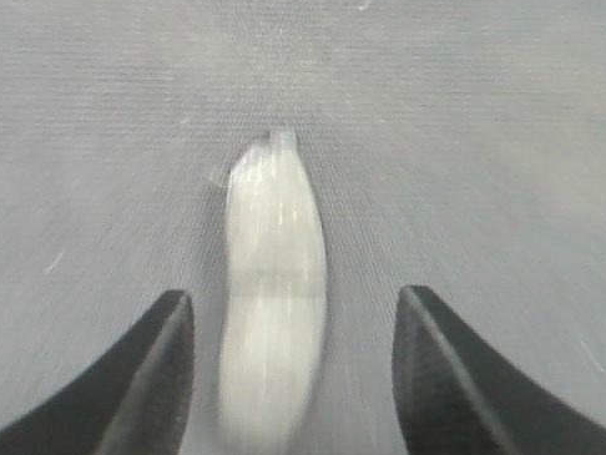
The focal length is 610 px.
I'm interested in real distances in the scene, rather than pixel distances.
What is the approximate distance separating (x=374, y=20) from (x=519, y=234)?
0.356ft

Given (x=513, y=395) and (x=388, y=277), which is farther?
(x=388, y=277)

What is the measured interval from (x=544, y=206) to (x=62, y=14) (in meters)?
0.214

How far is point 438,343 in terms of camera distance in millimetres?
97

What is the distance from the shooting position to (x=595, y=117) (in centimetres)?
26.2

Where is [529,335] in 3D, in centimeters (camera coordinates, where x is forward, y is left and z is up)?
(24.8, -8.9, -4.2)

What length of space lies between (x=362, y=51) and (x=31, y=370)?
0.180 meters

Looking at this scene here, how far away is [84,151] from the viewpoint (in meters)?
0.243

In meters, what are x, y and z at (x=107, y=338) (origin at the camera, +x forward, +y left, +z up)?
(0.235, 0.073, -0.041)

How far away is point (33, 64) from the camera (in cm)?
24.5

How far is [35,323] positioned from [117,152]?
0.071 metres

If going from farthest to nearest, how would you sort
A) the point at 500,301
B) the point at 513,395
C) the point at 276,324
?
the point at 500,301
the point at 276,324
the point at 513,395

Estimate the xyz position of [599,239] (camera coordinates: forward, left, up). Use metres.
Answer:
(0.255, -0.121, -0.005)

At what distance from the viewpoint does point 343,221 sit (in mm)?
248

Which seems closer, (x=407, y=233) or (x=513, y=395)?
(x=513, y=395)

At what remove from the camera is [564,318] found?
250 mm

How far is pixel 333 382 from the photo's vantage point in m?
0.240

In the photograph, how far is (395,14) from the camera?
0.261 meters

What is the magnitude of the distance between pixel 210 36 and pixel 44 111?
0.241ft

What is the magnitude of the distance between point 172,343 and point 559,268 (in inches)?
7.76

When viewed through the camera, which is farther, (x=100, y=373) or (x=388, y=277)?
(x=388, y=277)

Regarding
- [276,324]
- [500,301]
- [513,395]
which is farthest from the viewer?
[500,301]

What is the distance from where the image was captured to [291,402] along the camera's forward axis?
0.225m
